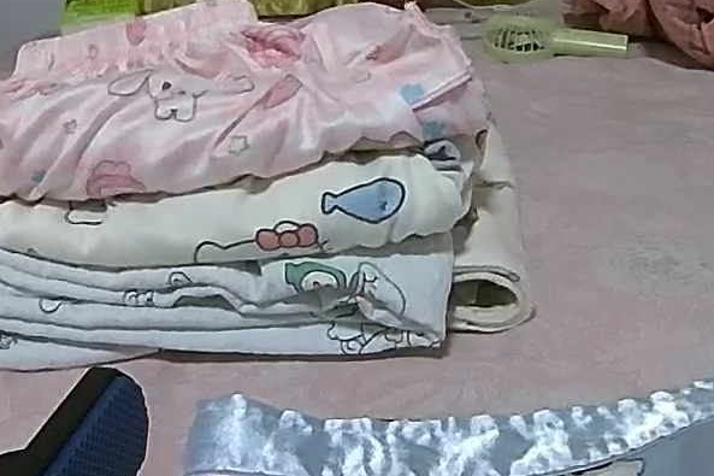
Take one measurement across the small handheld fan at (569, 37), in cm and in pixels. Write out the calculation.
Real size ≈ 16.2 cm
Opposite edges: (484, 37), (624, 37)
Size in pixels = 624 − 484 = 140 px
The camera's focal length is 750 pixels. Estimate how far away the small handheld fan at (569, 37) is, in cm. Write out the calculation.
Distance = focal length × real size / size in pixels = 750 × 16.2 / 140 = 86.8 cm
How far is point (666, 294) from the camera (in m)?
0.339
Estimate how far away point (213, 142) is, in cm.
26.8
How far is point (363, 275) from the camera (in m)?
0.276
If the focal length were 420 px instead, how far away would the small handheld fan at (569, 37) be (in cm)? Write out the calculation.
Distance = focal length × real size / size in pixels = 420 × 16.2 / 140 = 48.6 cm
